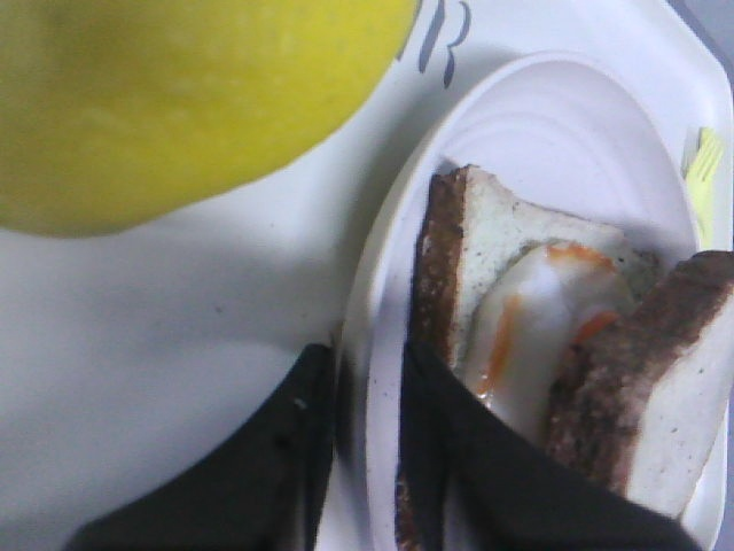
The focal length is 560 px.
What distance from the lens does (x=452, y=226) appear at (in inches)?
5.94

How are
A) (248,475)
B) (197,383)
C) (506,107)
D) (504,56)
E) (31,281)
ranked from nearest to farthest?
(248,475)
(31,281)
(197,383)
(506,107)
(504,56)

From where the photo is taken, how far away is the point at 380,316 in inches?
5.56

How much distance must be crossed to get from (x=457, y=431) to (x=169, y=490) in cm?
3.8

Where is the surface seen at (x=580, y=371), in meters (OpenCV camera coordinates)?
(0.054, 0.031, 0.144)

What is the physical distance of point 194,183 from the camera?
74mm

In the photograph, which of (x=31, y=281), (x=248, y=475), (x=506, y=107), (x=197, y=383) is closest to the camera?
(x=248, y=475)

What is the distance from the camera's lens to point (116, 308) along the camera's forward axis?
0.110m

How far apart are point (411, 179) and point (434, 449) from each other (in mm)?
70

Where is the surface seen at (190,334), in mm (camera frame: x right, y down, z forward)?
(-38, 18, 121)

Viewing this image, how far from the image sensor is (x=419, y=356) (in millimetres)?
109

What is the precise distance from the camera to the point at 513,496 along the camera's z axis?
0.064 m

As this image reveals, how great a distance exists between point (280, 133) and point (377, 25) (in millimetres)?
20

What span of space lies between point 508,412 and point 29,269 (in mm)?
113

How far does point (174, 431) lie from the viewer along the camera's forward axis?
11.8 centimetres

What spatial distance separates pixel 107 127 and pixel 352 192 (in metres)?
0.092

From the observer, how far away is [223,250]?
0.126 meters

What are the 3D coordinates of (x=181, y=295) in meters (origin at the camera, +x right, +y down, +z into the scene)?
(-0.039, 0.010, 0.119)

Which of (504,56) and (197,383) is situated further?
(504,56)

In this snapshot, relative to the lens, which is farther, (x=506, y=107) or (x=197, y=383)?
(x=506, y=107)

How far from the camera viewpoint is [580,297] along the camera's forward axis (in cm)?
16.6

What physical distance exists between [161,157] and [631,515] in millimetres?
67

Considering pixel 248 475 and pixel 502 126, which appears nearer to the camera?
pixel 248 475
